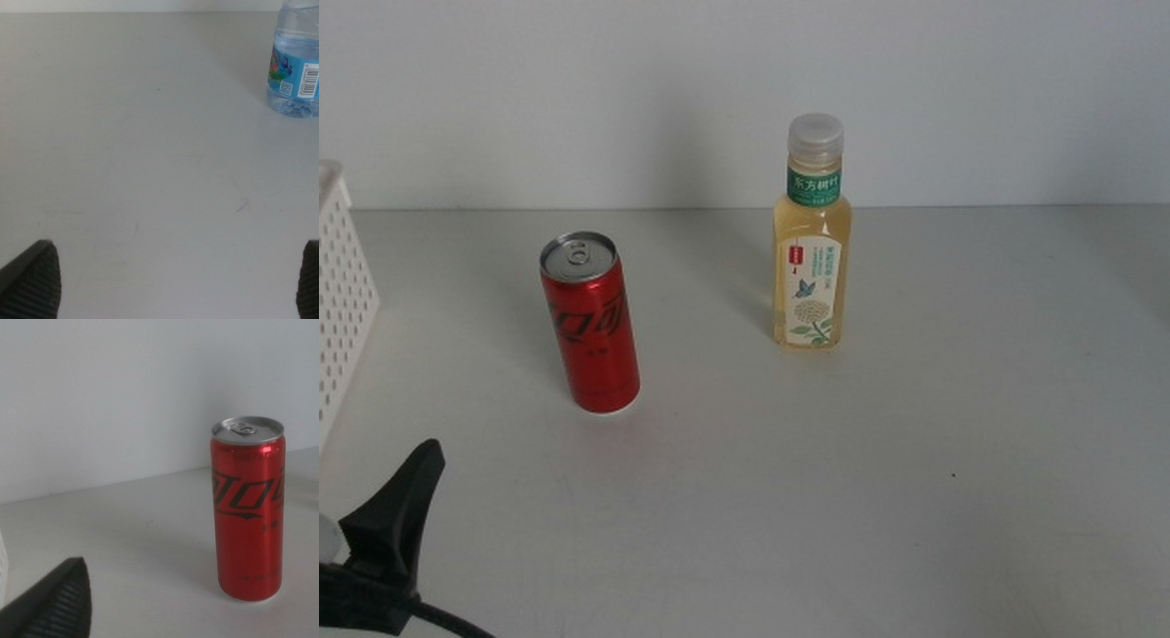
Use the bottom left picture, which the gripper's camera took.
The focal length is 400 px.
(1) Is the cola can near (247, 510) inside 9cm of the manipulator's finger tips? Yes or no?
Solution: no
